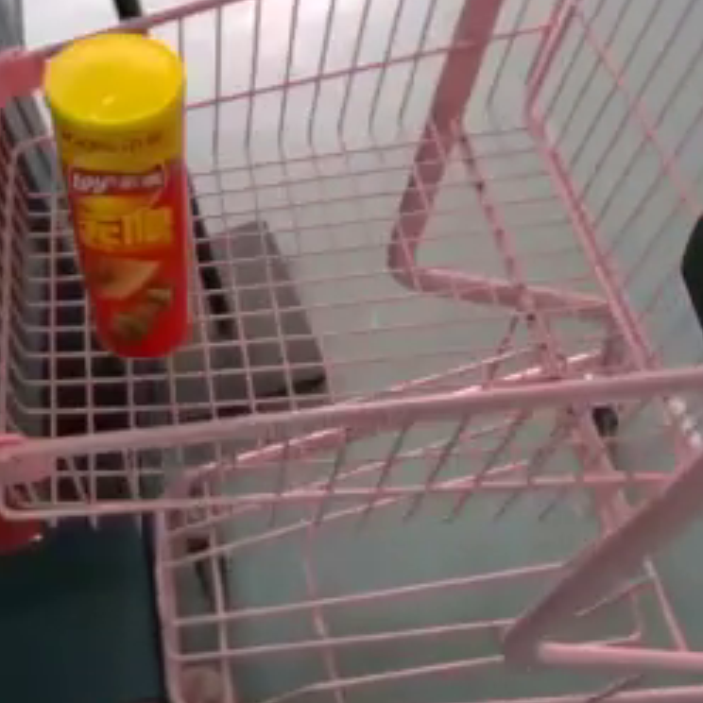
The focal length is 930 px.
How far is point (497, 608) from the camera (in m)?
1.057
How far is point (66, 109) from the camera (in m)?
0.443
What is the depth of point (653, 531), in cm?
49.5
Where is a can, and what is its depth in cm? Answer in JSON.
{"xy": [114, 83], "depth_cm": 45.4}
